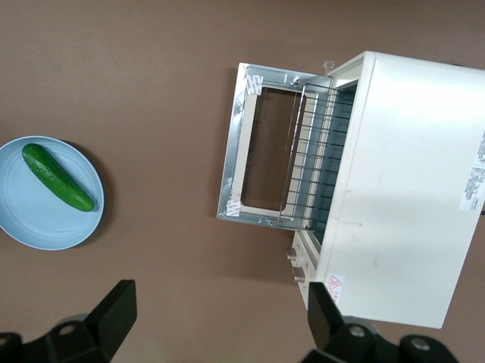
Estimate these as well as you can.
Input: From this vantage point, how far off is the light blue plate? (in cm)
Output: 57.8
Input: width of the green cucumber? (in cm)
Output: 4.3
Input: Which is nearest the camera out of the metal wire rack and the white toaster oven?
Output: white toaster oven
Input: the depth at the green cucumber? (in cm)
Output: 52.5
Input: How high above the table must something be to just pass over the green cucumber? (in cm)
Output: 4.3
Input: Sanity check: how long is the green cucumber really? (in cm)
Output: 15.9
